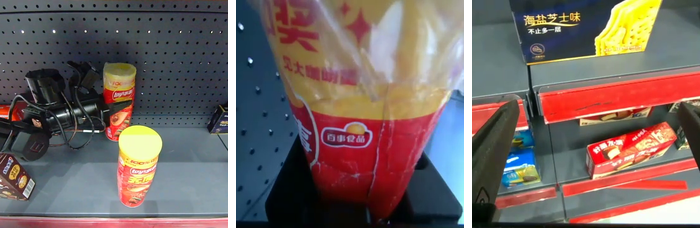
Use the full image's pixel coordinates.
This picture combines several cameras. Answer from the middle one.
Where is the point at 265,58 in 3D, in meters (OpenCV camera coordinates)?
(-0.067, -0.044, 0.161)

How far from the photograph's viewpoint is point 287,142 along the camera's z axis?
0.231 metres

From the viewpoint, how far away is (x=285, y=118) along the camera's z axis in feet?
0.706

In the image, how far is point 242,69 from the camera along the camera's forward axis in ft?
0.471

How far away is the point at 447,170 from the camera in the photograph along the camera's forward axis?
0.959ft

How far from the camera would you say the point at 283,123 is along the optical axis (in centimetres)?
21.2

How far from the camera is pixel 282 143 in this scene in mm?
222

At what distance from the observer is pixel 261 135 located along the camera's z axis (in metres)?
0.186

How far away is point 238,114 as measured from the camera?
15.3 cm

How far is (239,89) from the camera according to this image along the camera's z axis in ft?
0.481
